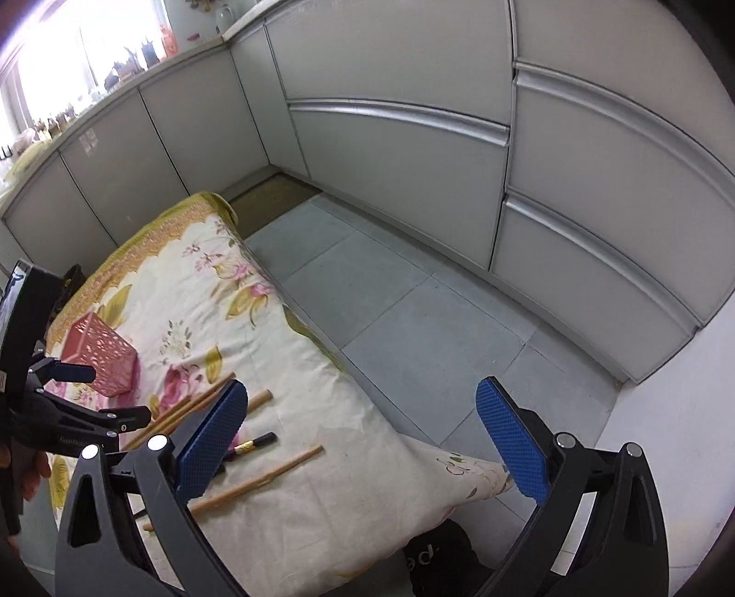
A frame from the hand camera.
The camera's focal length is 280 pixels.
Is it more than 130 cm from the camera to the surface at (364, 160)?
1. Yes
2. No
2.

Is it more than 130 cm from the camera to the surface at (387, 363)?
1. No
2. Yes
1.

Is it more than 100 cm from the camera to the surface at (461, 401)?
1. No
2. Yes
1.

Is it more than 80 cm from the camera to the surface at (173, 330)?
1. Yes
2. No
2.

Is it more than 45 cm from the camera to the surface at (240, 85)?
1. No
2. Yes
2.

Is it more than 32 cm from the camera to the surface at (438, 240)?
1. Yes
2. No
1.

